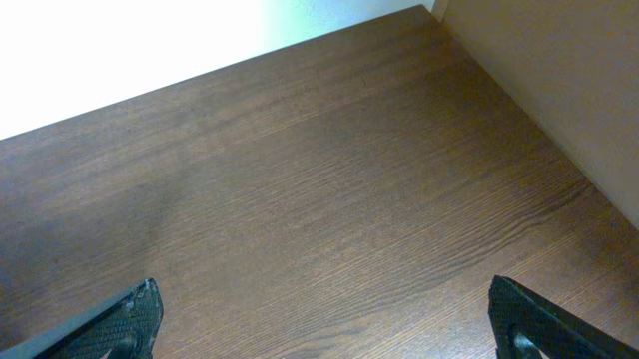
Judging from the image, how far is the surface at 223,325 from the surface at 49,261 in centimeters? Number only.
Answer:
21.5
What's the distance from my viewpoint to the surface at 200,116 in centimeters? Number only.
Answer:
46.1
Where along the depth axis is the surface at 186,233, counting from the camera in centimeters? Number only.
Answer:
38.5
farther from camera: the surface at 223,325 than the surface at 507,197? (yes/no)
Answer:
No
